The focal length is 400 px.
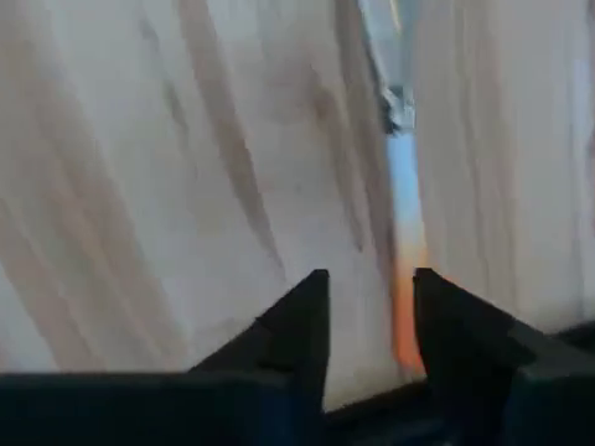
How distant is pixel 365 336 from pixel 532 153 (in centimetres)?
10.4

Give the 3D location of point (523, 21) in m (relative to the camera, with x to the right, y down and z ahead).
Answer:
(0.082, -0.074, 0.138)

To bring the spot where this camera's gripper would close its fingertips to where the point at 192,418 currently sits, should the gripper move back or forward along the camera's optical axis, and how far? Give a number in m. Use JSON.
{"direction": "back", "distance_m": 0.074}

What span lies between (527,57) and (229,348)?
0.15 metres

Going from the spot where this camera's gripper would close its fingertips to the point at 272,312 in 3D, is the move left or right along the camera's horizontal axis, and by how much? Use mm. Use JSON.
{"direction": "left", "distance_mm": 24}

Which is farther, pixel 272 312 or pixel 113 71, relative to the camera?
pixel 113 71

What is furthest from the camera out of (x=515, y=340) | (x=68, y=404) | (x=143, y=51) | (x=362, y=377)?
(x=362, y=377)

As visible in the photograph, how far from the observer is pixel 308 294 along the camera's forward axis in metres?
0.09

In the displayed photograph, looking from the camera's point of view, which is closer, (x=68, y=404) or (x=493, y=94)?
(x=68, y=404)

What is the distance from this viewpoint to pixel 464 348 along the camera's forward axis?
70 millimetres

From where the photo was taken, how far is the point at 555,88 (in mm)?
148

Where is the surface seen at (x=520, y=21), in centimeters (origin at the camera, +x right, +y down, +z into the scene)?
(8.1, -7.3, 13.8)

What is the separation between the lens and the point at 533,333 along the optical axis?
0.07m

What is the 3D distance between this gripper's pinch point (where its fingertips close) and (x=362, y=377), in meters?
0.09

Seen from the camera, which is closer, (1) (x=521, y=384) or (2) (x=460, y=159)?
(1) (x=521, y=384)

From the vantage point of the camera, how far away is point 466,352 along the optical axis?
6.9 cm

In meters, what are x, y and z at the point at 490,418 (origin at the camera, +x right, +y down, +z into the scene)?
(0.032, 0.032, 0.063)

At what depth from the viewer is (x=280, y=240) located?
154mm

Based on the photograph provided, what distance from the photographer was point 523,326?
0.224ft

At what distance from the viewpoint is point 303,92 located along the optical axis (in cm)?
13.7

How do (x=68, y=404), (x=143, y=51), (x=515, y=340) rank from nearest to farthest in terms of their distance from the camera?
1. (x=68, y=404)
2. (x=515, y=340)
3. (x=143, y=51)

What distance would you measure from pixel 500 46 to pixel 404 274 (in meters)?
0.10

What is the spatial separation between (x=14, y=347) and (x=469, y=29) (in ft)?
0.67

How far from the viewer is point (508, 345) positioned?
0.204ft

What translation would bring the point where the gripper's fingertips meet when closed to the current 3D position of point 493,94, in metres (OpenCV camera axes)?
(0.055, -0.067, 0.038)

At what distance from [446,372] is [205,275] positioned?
0.332ft
